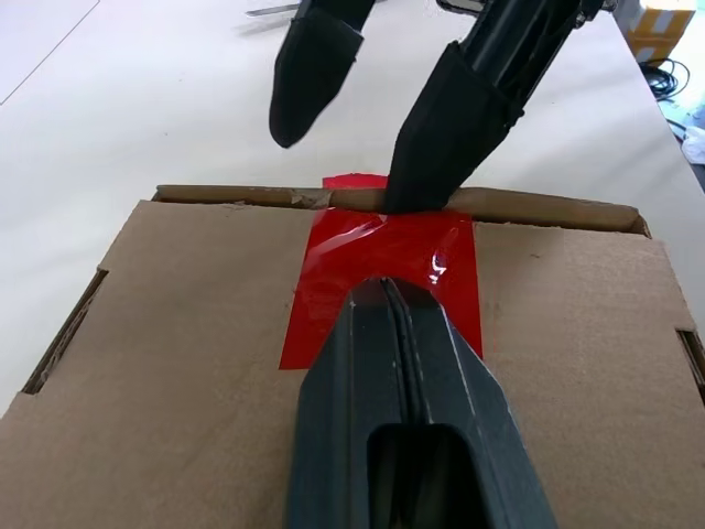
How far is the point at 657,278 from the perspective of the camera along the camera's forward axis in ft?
0.348

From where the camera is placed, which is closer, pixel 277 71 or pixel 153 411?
pixel 153 411

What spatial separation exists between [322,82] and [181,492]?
13.8 centimetres

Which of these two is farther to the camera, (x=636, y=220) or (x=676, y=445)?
(x=636, y=220)

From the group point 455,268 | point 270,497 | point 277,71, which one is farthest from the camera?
point 277,71

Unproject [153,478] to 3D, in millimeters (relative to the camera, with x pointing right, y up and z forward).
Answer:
(-38, -40, 81)

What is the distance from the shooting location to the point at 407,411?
0.187 ft

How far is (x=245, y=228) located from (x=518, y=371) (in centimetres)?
7.9

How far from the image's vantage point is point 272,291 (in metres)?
0.109

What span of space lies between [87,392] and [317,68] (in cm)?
12.7

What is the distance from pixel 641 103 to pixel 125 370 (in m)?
0.314

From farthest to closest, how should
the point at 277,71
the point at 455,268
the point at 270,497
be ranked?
the point at 277,71 → the point at 455,268 → the point at 270,497

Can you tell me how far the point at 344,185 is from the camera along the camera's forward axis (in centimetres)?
13.4

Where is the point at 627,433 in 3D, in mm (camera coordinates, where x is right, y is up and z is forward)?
(53, -33, 83)

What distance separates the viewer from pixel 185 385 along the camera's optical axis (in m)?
0.093

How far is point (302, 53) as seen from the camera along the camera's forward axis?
0.153 meters

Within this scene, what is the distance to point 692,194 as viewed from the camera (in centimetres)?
22.4

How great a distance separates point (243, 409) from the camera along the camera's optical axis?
0.088m

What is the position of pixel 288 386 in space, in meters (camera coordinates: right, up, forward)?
(-0.014, -0.025, 0.092)

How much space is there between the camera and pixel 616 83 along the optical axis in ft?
0.920

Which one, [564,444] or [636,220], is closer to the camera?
[564,444]

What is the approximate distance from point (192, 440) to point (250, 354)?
0.069ft

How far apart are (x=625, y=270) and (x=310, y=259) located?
3.13 inches
